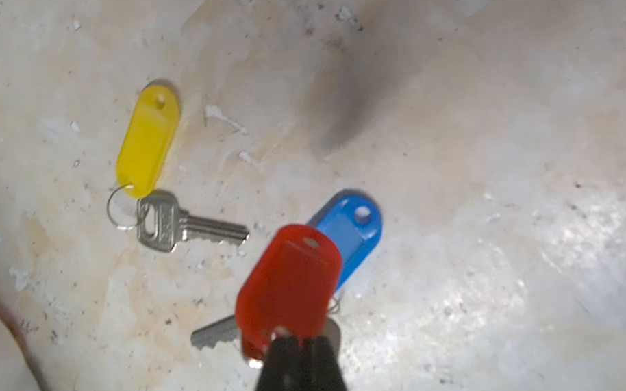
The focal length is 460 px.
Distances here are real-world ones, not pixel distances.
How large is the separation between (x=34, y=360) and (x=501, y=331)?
221mm

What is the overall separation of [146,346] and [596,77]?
0.212 meters

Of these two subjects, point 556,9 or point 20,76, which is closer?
point 556,9

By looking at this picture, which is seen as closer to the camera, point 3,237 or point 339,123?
point 339,123

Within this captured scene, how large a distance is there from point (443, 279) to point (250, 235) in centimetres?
7.7

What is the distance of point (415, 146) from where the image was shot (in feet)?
0.574

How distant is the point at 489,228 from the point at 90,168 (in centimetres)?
17.1

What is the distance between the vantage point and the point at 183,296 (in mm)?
214

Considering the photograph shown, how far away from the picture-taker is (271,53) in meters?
0.176

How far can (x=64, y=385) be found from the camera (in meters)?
0.244

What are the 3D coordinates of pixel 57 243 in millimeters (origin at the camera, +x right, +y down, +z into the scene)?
(-124, 20, 223)

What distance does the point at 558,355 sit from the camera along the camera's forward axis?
0.185 meters

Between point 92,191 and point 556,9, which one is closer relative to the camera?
point 556,9

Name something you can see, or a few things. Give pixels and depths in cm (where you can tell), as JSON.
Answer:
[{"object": "yellow oval plastic tag", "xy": [149, 142], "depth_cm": 19.4}, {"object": "beige worktop", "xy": [605, 55], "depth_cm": 15.4}, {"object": "red oval plastic tag", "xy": [289, 285]}]

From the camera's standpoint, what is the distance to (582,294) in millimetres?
178

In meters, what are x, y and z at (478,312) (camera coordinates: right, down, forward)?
(0.061, 0.038, 0.187)

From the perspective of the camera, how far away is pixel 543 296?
0.181m

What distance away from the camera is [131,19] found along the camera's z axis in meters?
0.184
